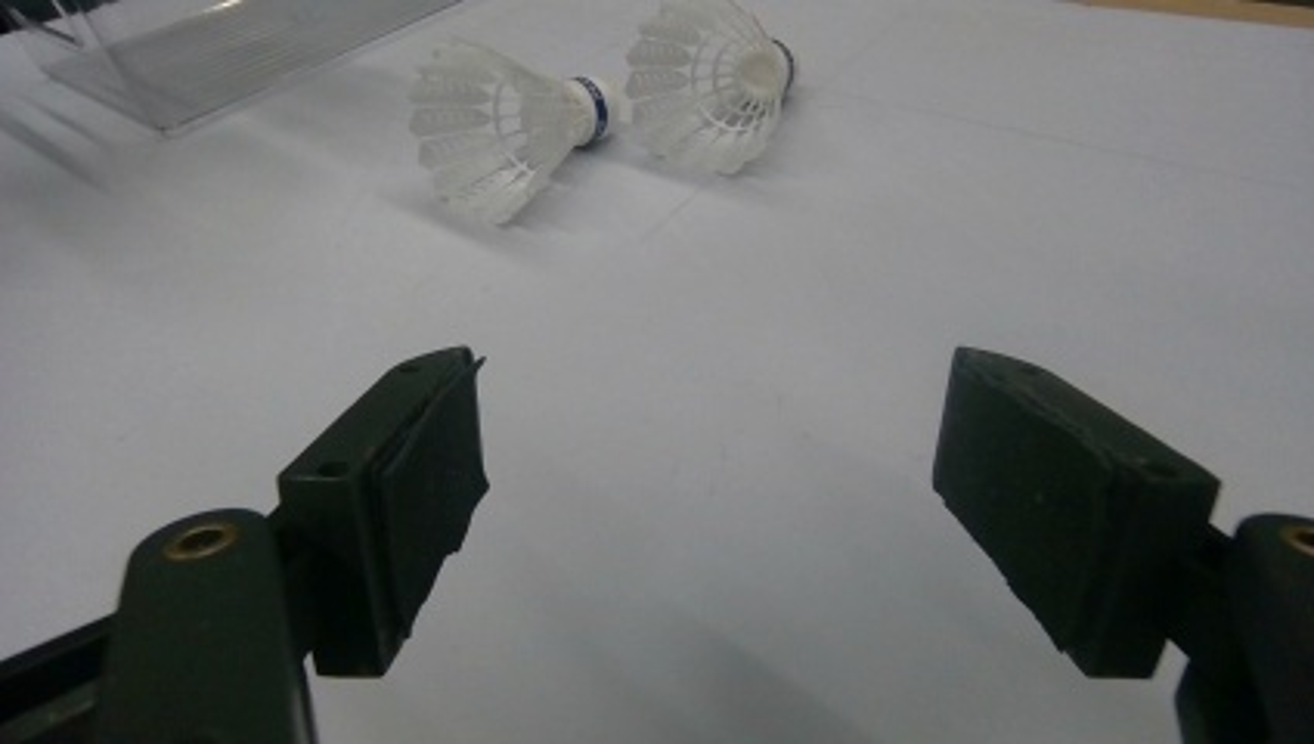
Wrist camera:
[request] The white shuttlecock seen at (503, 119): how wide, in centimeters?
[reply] I'd say 5.6 centimeters.
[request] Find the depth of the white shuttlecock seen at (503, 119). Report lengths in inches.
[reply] 9.8 inches, roughly.
